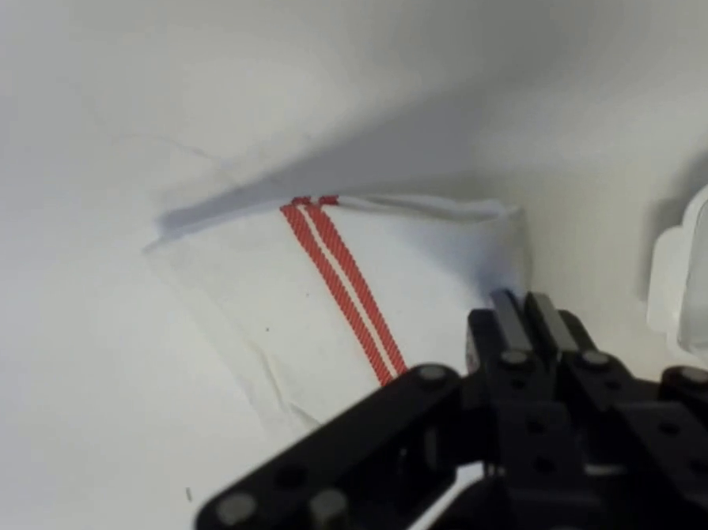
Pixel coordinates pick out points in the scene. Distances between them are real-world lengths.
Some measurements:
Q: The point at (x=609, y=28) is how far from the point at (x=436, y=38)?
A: 2.7 in
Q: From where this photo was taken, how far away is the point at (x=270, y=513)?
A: 3.3 in
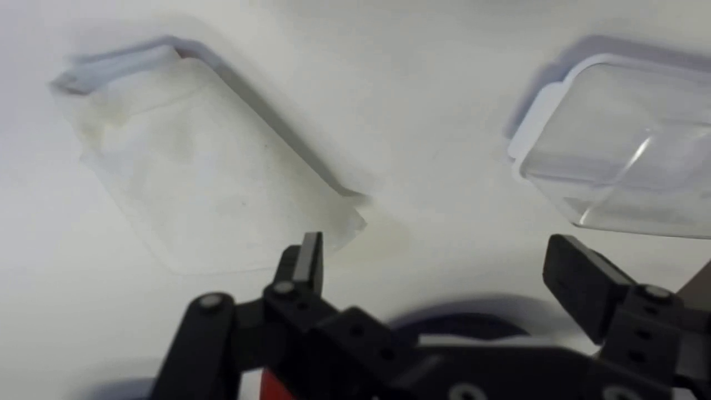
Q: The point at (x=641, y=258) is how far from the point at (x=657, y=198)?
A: 5.0 in
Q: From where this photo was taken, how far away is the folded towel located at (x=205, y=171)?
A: 10.4 in
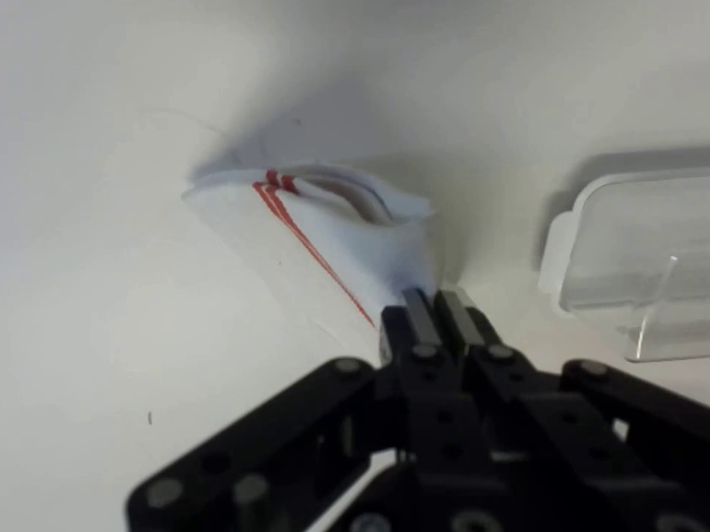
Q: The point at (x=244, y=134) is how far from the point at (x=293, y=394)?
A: 8.1 in
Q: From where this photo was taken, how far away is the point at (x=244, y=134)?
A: 11.2 in
